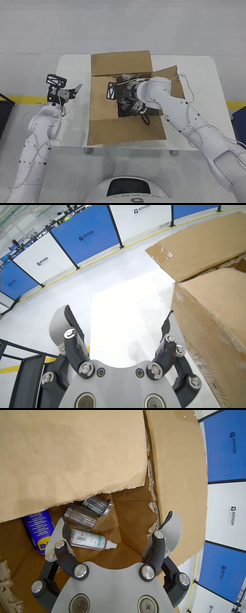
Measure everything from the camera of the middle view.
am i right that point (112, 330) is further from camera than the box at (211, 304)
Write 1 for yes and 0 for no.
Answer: 1
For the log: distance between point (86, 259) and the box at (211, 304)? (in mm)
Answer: Close to 2993 millimetres.
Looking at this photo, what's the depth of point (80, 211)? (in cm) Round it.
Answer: Point (80, 211) sits about 182 centimetres away.
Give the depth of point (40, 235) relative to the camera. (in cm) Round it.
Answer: 204 centimetres, roughly.
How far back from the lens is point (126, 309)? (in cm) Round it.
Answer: 36 centimetres or so.
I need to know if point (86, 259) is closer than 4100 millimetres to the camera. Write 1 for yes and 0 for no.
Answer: 1
